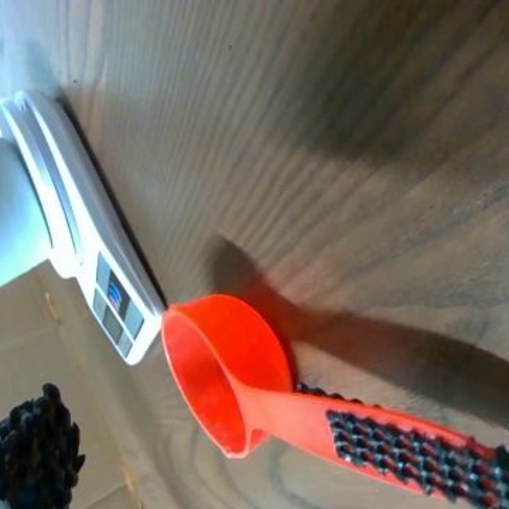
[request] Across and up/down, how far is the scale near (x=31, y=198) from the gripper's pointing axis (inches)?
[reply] 7.0 in to the left; 1.1 in down
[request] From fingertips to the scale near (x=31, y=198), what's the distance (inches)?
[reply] about 11.6 in
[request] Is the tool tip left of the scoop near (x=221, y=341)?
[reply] nope
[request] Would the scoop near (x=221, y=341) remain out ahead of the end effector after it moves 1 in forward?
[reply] yep
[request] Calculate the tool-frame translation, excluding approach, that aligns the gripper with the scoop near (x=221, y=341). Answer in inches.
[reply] 0.9 in to the left; 1.1 in down
